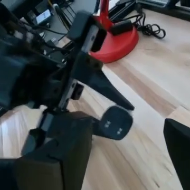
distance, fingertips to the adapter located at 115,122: 61 millimetres
